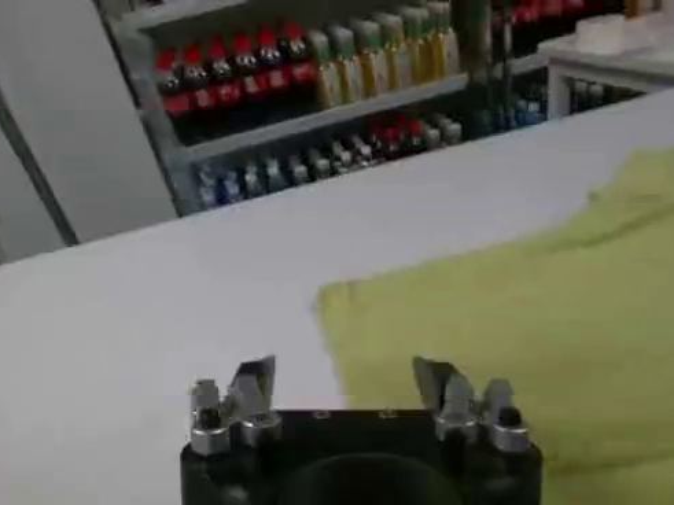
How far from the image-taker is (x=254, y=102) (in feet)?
4.286

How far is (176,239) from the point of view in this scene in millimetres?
613

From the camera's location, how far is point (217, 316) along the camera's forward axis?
0.436 metres

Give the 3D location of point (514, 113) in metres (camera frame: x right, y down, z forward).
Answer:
(0.572, -0.451, 1.493)

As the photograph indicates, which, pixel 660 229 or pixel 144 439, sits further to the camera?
pixel 660 229

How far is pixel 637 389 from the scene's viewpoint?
27.9 centimetres

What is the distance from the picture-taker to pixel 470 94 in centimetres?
139.6

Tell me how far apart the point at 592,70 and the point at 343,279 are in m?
0.979

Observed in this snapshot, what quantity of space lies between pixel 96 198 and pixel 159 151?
879mm

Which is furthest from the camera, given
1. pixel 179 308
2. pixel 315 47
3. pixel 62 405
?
pixel 315 47

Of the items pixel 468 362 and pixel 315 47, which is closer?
pixel 468 362

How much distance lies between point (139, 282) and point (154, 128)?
0.795m

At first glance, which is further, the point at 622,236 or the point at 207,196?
the point at 207,196

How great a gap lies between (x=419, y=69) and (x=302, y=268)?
1.072 meters

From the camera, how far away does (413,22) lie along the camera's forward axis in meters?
1.299

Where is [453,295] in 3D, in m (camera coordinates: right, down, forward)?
(0.099, 0.037, 0.391)

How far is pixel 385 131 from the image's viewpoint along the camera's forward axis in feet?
4.722

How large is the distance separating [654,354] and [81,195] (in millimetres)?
2057

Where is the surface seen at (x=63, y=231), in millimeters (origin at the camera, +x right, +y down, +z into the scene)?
(-1189, -93, 1915)

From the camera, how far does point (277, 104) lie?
52.40 inches

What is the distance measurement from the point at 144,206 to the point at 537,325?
75.02 inches

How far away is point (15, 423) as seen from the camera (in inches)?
14.16

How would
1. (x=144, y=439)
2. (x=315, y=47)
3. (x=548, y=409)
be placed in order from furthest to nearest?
(x=315, y=47) → (x=144, y=439) → (x=548, y=409)
